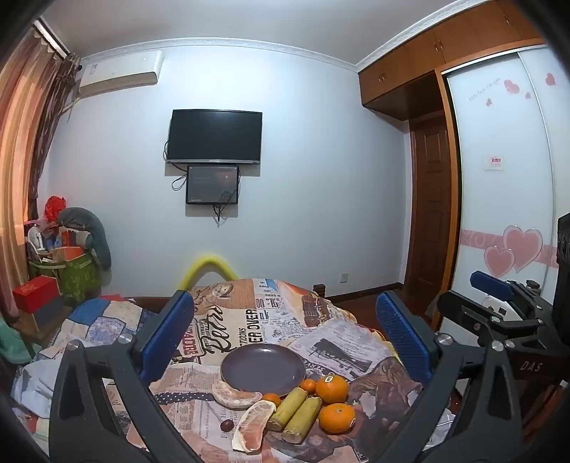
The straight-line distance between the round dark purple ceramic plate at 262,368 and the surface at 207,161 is 1.44 m.
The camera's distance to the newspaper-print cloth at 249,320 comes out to 0.71 m.
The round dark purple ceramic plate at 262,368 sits 0.44 m from the camera.
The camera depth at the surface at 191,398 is 0.30 m.
